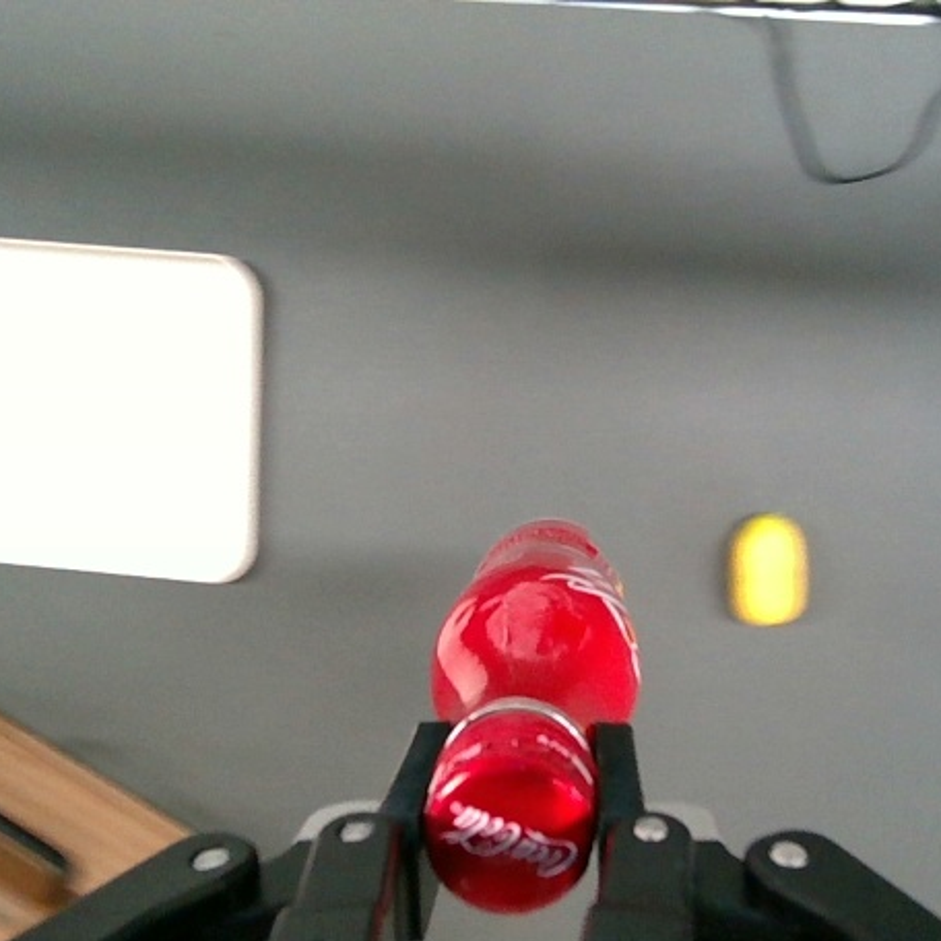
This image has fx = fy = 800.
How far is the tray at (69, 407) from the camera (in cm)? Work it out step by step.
Physical span ≈ 26.4 cm
Edges: (62, 568), (87, 247)
Span in pixels = sqrt((87 - 62)^2 + (568 - 247)^2) = 322 px
Depth = focal length * physical span / span in pixels = 800 * 26.4 / 322 = 65.6 cm
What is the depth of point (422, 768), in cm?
13.1
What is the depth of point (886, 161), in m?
0.596
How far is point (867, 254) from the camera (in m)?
0.605
